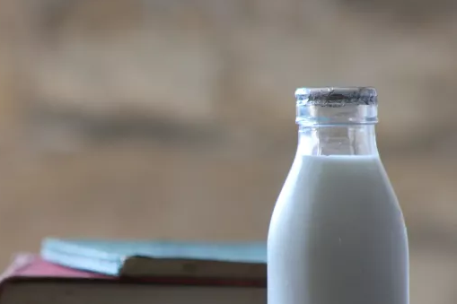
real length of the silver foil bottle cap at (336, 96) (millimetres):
38
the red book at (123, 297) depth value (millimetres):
757
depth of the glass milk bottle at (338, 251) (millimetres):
680
